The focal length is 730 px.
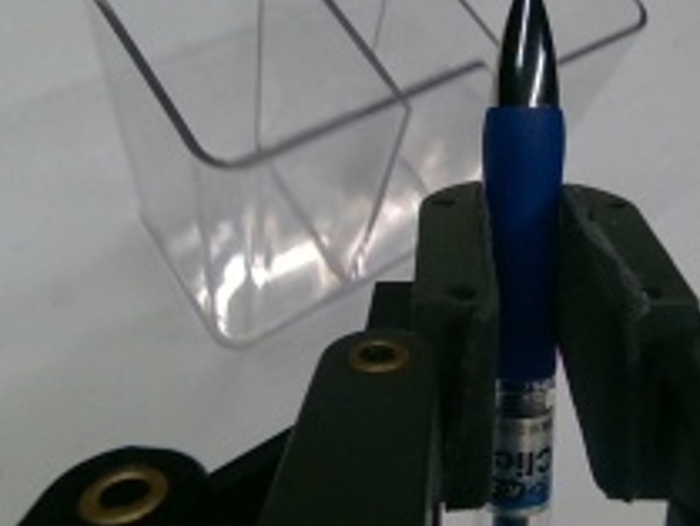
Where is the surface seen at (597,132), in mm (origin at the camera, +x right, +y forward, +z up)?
(97, 274, 52)

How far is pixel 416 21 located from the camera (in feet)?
0.718

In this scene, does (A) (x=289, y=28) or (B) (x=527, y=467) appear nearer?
(B) (x=527, y=467)

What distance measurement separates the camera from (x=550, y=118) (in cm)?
9.1

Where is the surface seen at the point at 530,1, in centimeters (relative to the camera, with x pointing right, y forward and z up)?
(2.4, 9.4, 3.5)

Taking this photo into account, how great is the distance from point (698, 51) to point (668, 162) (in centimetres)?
6.8

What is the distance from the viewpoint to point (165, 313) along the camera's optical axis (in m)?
0.225

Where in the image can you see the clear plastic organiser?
(316, 92)

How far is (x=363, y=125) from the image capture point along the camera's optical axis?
142mm

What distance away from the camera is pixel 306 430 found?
0.063m

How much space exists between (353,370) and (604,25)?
0.160 m

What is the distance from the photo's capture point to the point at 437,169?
0.615ft

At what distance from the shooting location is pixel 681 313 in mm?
72

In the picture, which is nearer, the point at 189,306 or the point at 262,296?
the point at 262,296

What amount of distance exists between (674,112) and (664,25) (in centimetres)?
5.0

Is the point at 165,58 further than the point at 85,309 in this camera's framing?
No

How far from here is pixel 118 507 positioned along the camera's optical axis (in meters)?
0.064

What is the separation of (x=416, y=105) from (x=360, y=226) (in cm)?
5.0
